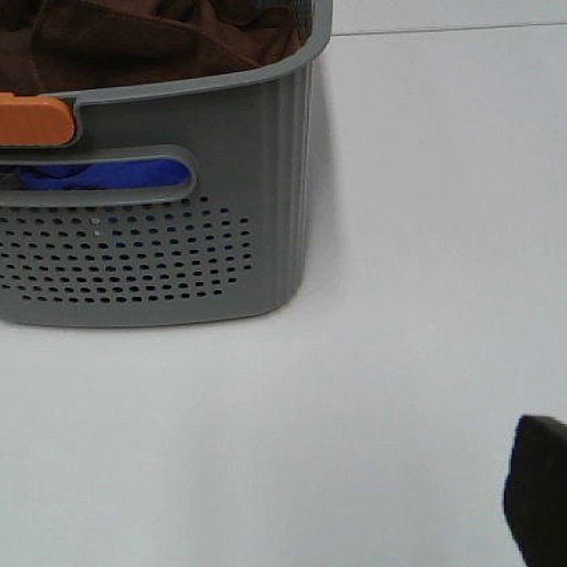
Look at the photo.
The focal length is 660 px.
### You're looking through the wrist camera. How would you move to aim straight at the blue cloth located at (82, 175) (centimetres)?
left by 8.2 / up by 0.6

### How far across, left or right, is the towel located at (141, 34) from the jaws (centimetres)?
left by 6.6

### Determine if the end effector, advanced 40 cm along its pointing direction, would still be short of the blue cloth located at (82, 175).
No

### Which side of the fingers is the grey basket located at (134, 253) on, and how far over (centimetres)?
left by 6.0

### How much more must the gripper move forward for its fingers to be level with the grey basket located at (134, 253) (centimetres)? Digits only.
26.7

